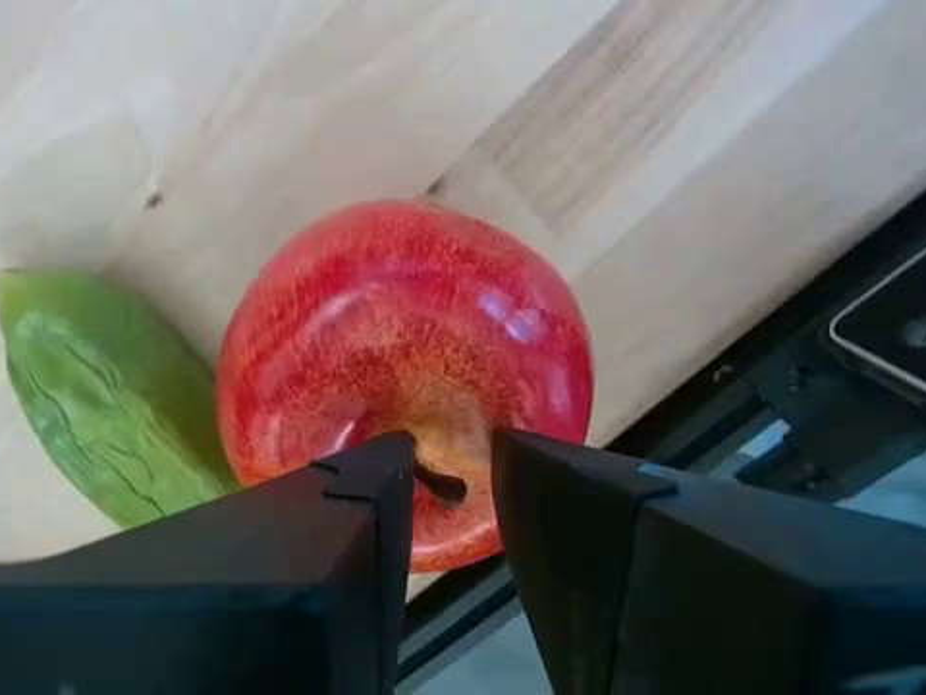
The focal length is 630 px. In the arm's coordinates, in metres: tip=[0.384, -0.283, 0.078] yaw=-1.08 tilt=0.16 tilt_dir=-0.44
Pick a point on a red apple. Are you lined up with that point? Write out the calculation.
Red apple: pixel (402, 367)
Where the gripper would land: (444, 461)
Offset right in the picture ≈ -0.006 m
Offset up in the picture ≈ 0.016 m
Picture right, in the arm's axes = (cos(yaw), sin(yaw)) = (cos(-1.08), sin(-1.08)) = (0.471, -0.882)
Picture up, in the arm's axes = (-sin(yaw), cos(yaw)) = (0.882, 0.471)
Move = offset right × picture right + offset up × picture up = -0.006 × (0.471, -0.882) + 0.016 × (0.882, 0.471) = (0.011, 0.013) m
Goal = tip + move = (0.384, -0.283) + (0.011, 0.013) = (0.395, -0.270) m
Length of the move = √(0.011² + 0.013²) = 0.017 m
Lined up (within 0.02 m)? 0.017 < 0.02, so yes
